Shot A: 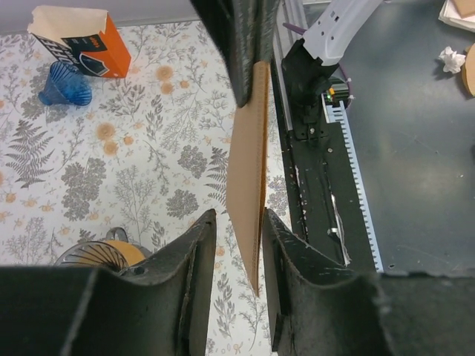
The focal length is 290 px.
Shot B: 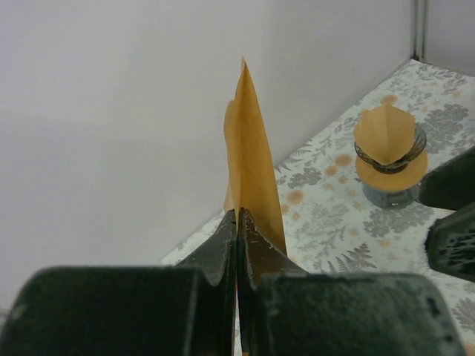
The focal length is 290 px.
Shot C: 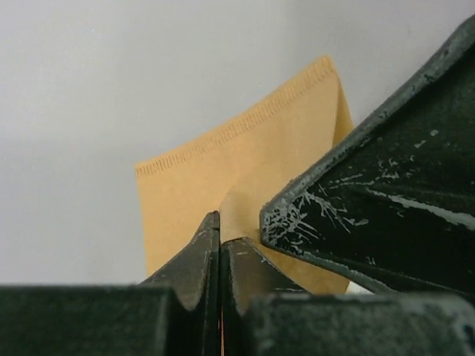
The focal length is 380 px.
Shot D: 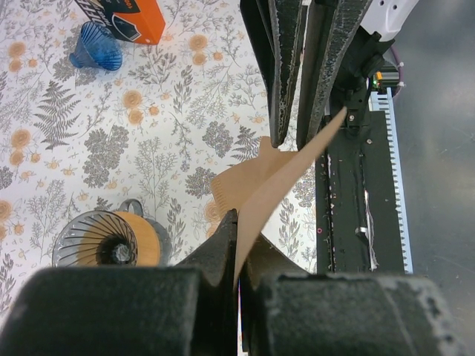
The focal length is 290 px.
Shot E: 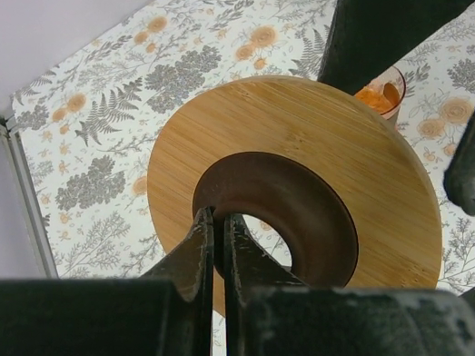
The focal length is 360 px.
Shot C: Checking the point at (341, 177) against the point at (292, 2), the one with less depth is the point at (341, 177).
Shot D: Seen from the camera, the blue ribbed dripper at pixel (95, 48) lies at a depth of 58.4 cm.
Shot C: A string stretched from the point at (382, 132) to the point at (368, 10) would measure 67.6 cm.
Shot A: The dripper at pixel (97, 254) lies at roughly 40.1 cm from the camera.
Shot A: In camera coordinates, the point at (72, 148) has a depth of 59.8 cm.
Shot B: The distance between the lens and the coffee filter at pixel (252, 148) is 15.2 cm.
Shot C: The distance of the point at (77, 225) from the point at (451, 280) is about 60.2 cm.
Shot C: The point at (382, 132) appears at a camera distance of 8.2 cm.
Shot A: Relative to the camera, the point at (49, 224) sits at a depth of 55.4 cm.
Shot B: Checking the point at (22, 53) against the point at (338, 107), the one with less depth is the point at (22, 53).
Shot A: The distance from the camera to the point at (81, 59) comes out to 58.5 cm.
